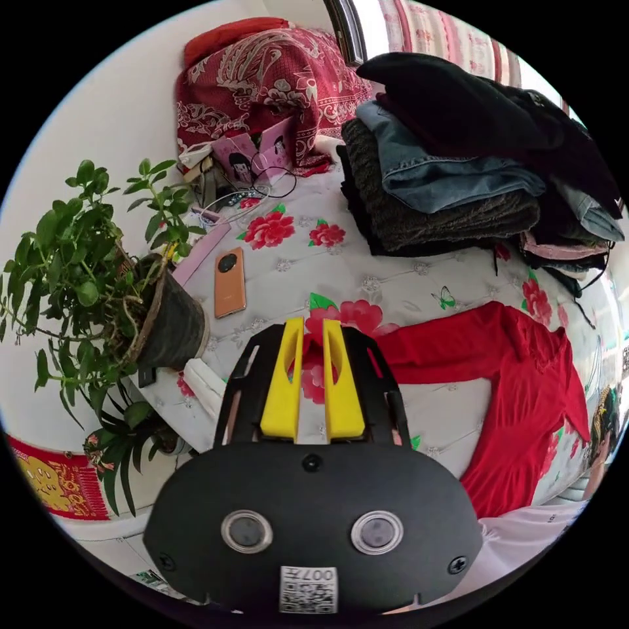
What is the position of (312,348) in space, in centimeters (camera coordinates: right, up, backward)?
(-0.6, -4.4, -28.1)

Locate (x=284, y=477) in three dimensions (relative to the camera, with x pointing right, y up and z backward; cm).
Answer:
(-0.9, -4.6, -4.1)

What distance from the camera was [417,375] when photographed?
247 mm

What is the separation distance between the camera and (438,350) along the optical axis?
0.814 ft

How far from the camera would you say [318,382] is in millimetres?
269

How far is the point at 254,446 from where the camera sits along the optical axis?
0.161ft

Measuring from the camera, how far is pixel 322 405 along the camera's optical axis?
26.0 centimetres

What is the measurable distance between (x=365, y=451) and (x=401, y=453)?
12 millimetres

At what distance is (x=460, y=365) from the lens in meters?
0.23

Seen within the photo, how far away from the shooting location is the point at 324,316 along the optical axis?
30.2cm

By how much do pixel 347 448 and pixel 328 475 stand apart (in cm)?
1.1

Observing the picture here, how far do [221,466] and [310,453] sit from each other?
2.9cm

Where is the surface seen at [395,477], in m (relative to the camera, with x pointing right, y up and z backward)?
(0.024, -0.047, -0.040)

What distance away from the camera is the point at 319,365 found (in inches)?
10.84

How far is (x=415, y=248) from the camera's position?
303 mm
